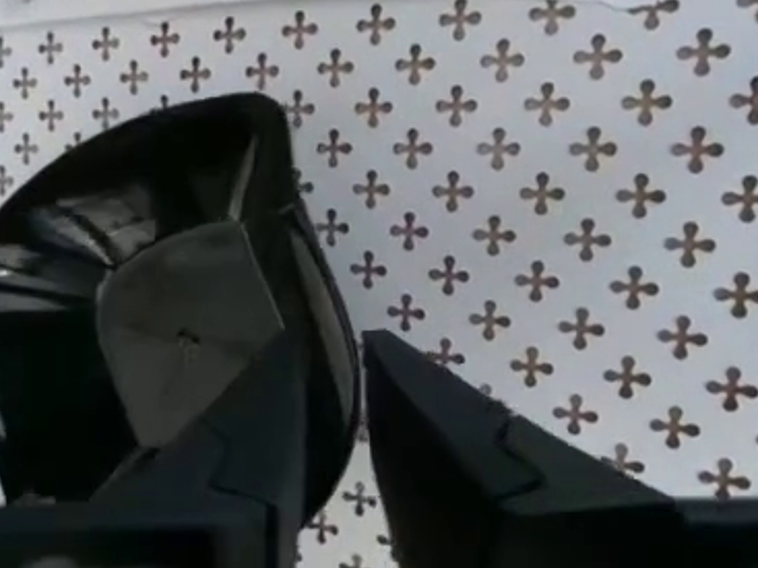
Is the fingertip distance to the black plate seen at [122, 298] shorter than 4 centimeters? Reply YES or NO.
NO.
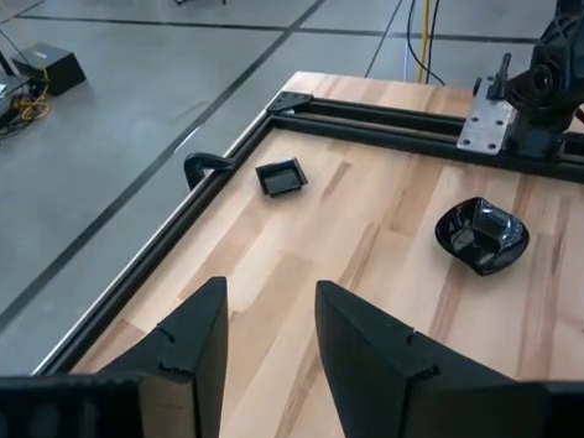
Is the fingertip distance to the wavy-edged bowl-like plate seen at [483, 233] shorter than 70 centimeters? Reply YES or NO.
YES.
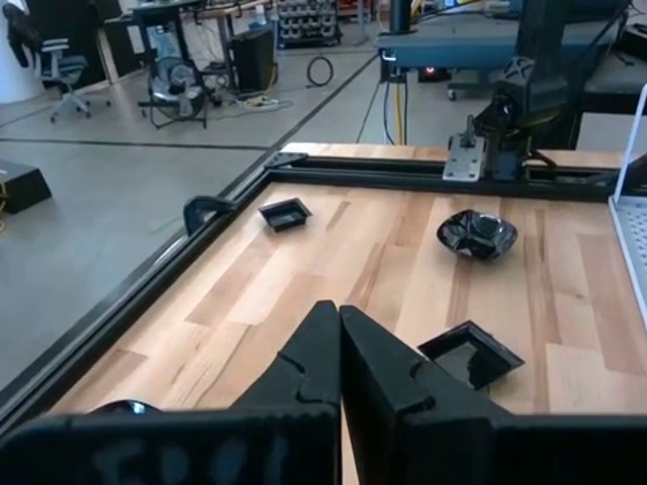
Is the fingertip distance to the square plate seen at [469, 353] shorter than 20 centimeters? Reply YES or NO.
NO.
